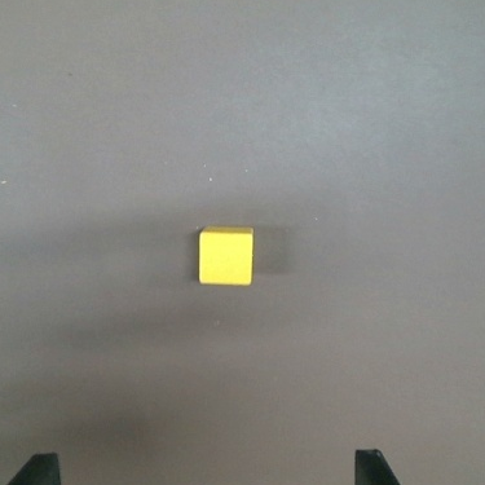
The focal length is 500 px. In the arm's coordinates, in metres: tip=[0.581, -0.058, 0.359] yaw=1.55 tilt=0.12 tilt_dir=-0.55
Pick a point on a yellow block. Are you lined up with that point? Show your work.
Yellow block: pixel (225, 246)
Going straight down, the gripper lands at: (246, 266)
Error right in the image ≈ -0.019 m
Error up in the image ≈ 0.020 m
Image right, in the arm's axes = (cos(yaw), sin(yaw)) = (cos(1.55), sin(1.55)) = (0.021, 1.000)
Image up, in the arm's axes = (-sin(yaw), cos(yaw)) = (-1.000, 0.021)
Move = error right × image right + error up × image up = -0.019 × (0.021, 1.000) + 0.020 × (-1.000, 0.021) = (-0.020, -0.019) m
Goal = tip + move = (0.581, -0.058) + (-0.020, -0.019) = (0.561, -0.077) m
Length of the move = √((-0.020)² + (-0.019)²) = 0.028 m
Lined up (within 0.02 m)? 0.028 ≥ 0.02, so no
